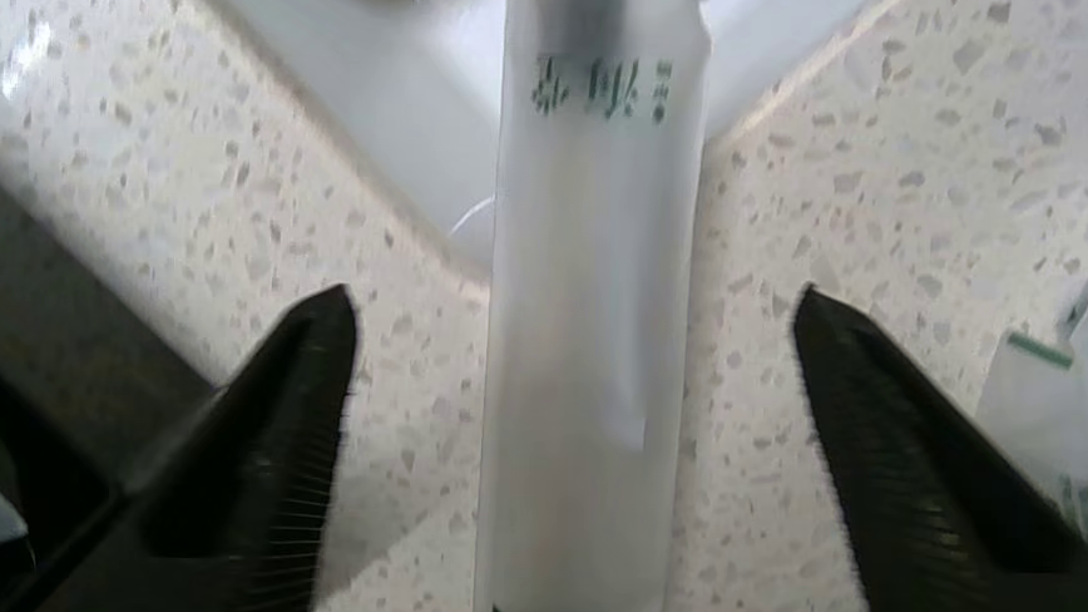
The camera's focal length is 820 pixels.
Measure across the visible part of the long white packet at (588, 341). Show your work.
Real size ≈ 3.7 cm
Edge pixels: (491, 336), (684, 346)
Size in the image = √((684 - 491)² + (346 - 336)²) = 193 px
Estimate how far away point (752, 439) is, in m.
0.162
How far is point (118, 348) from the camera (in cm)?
16.3
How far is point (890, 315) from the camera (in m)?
0.152
